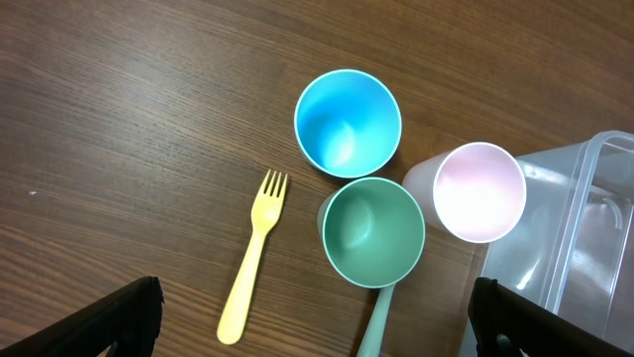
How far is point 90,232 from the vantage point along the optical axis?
0.905 feet

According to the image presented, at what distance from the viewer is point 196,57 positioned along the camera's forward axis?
11.59 inches

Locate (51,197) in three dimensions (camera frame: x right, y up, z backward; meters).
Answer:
(-0.228, -0.016, -0.272)

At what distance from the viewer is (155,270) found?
0.282 meters

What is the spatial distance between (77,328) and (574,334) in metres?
0.098

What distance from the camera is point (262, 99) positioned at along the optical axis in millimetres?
302

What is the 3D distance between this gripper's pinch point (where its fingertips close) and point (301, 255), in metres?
0.211

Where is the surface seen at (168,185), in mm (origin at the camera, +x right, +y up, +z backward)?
(-133, -6, -287)

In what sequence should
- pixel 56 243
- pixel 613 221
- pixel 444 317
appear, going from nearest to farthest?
pixel 56 243, pixel 444 317, pixel 613 221

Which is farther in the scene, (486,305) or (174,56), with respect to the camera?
(174,56)

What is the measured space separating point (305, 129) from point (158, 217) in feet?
0.498

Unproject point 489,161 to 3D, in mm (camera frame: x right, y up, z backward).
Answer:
(139, 14, -258)

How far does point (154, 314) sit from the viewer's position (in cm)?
9.2

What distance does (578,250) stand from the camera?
1.138ft

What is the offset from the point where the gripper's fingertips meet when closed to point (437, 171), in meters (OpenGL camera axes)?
(0.088, 0.040, -0.140)

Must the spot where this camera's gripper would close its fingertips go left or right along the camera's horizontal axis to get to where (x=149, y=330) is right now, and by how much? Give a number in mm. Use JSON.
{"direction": "left", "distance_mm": 46}

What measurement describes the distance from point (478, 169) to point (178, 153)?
264 millimetres

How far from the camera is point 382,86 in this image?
0.231 meters

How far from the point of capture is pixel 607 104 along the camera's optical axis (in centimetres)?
36.0

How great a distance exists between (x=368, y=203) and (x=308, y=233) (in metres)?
0.062

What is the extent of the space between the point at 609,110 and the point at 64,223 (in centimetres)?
56.6

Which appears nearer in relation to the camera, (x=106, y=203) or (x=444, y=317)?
(x=106, y=203)

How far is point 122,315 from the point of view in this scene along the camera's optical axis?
7.7 centimetres

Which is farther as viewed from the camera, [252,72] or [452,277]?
[452,277]

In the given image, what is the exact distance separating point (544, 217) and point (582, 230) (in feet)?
0.443

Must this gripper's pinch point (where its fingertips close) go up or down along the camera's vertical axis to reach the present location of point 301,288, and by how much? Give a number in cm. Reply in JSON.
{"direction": "down", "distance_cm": 6.8}

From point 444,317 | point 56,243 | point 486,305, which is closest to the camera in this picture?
point 486,305
